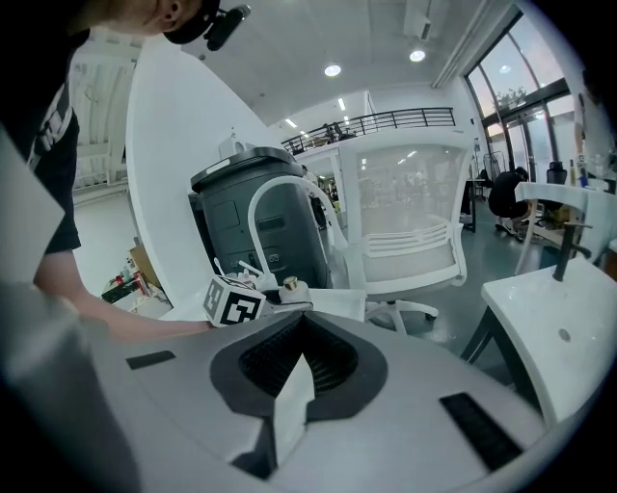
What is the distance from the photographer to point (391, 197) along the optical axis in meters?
0.391

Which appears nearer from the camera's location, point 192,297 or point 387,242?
point 387,242

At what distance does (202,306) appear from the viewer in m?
0.202

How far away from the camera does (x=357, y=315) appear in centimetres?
31.7

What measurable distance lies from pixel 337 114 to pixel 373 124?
1413 millimetres

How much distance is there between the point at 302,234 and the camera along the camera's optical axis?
66.9 cm

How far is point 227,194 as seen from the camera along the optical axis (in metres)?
0.600

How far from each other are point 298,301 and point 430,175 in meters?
0.498

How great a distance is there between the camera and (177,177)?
1.717 ft

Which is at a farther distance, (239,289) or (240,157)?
(240,157)

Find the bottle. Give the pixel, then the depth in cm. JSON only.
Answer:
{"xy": [289, 286], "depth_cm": 29.5}

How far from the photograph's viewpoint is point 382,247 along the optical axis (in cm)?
47.0

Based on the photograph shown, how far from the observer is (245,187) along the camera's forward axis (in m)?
0.581

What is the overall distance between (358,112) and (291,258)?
6393 mm

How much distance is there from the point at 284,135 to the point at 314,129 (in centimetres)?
120.7

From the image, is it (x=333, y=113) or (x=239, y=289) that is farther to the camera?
(x=333, y=113)

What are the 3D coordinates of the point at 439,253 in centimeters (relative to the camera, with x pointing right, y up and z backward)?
(49.4, -4.8, -43.6)

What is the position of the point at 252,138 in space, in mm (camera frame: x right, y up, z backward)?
(-995, 1844, -2190)
